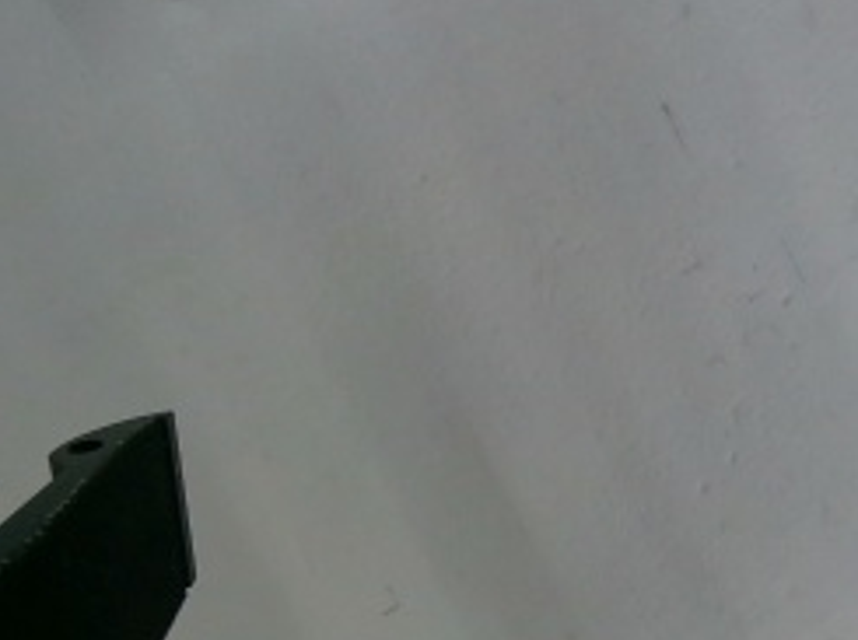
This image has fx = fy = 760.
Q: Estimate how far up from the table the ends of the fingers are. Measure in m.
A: 0.098
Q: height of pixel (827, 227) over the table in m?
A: 0.000
